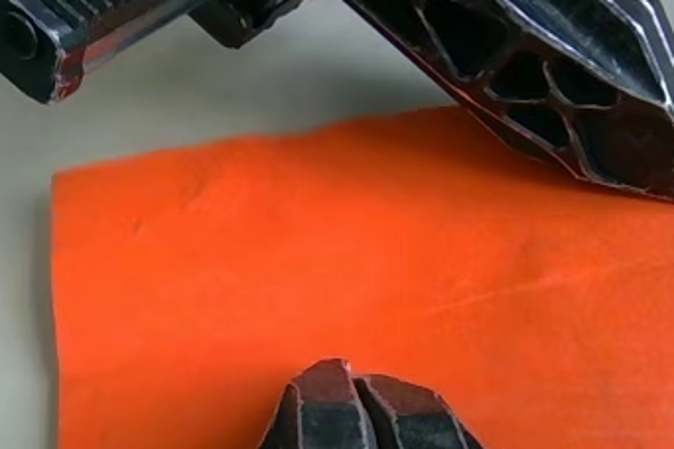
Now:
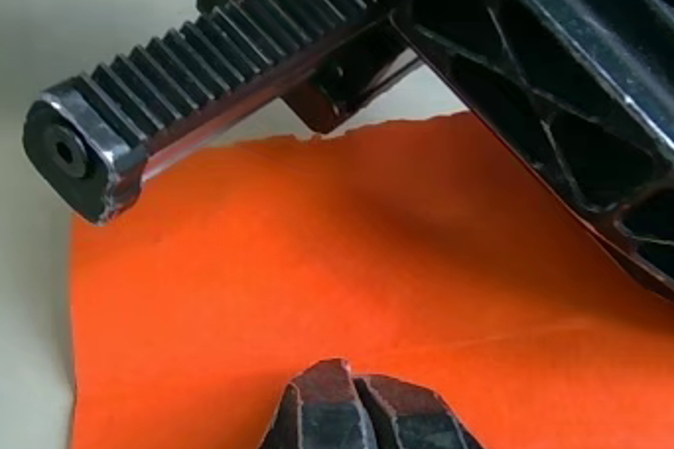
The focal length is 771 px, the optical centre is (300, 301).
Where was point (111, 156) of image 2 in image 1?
moved
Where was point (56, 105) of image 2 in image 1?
moved
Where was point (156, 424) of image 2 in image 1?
[145, 408]
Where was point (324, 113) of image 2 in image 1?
moved
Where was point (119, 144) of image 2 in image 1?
moved
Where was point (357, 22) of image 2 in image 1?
moved
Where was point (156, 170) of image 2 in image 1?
moved
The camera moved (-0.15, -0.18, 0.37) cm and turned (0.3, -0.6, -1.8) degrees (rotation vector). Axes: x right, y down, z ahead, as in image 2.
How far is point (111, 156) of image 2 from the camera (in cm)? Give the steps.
Same point in image 1: it moved, so can't triangulate
Estimated depth ≈ 8.4 cm
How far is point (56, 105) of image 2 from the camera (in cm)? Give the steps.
Same point in image 1: it moved, so can't triangulate
Estimated depth ≈ 8.4 cm
